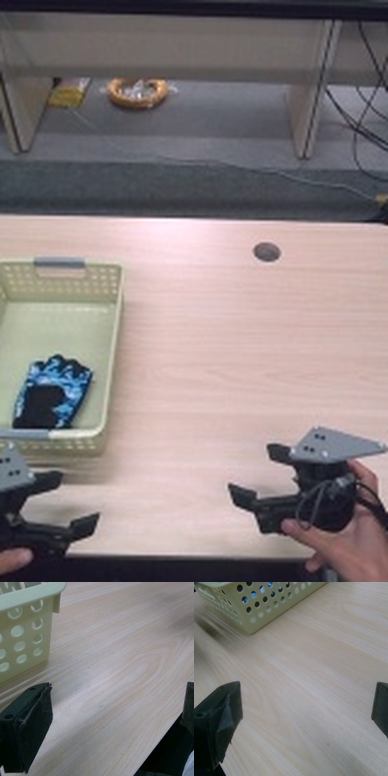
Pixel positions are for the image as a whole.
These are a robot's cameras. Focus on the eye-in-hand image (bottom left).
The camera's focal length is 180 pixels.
Could you estimate how far the point at (110, 671) is from the camera in inches? Digits only.
Answer:
7.4
Can you tell me whether the point at (187, 600) or the point at (128, 654) is closer to the camera?
Answer:
point at (128, 654)
Give me the range from the camera to the point at (111, 598). (in inches) Digits only.
Answer:
10.5
how far away is the point at (124, 607) from the camera in this shot
(in inches) Digits only.
Answer:
10.3
Is the gap between the camera and the point at (45, 711) smaller than 6 in? Yes or no?
Answer:
Yes
distance camera the point at (165, 646)
(in inches) Digits only.
Answer:
9.2
